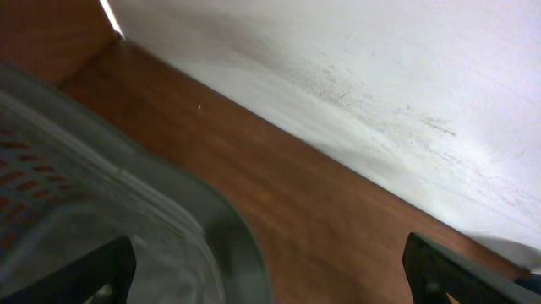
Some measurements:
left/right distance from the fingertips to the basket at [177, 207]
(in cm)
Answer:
left by 4.4cm
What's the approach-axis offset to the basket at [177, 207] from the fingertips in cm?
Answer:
approximately 3.5cm
